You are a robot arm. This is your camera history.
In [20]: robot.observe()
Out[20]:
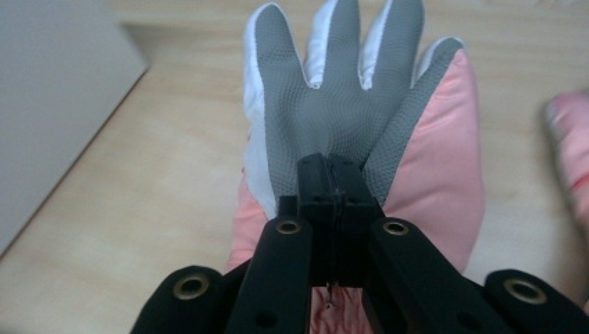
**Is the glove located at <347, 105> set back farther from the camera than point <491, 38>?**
no

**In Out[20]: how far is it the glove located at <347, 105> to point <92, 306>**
~227 mm

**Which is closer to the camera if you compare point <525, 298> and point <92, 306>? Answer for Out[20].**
point <525, 298>

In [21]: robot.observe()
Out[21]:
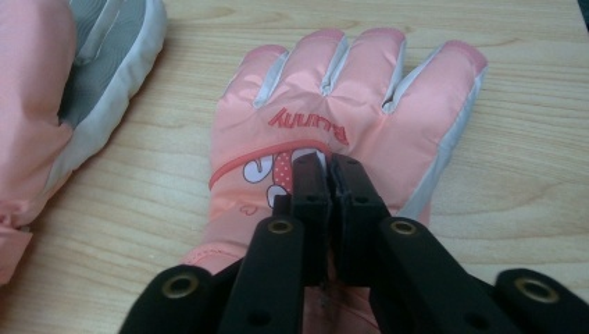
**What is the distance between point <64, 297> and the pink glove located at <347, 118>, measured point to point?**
~144 mm

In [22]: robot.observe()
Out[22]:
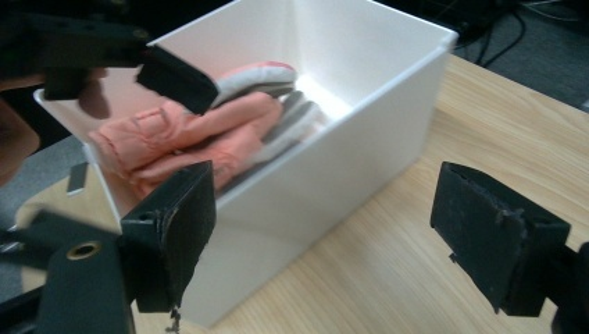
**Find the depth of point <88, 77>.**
~140 mm

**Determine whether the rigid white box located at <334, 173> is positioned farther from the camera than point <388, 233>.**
no

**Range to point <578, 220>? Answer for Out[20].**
~195 mm

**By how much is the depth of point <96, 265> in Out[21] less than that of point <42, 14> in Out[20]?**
104 mm

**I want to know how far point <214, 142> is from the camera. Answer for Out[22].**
~279 mm

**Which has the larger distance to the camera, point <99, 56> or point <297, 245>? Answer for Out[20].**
point <99, 56>

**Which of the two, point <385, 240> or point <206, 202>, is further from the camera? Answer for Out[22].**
point <385, 240>

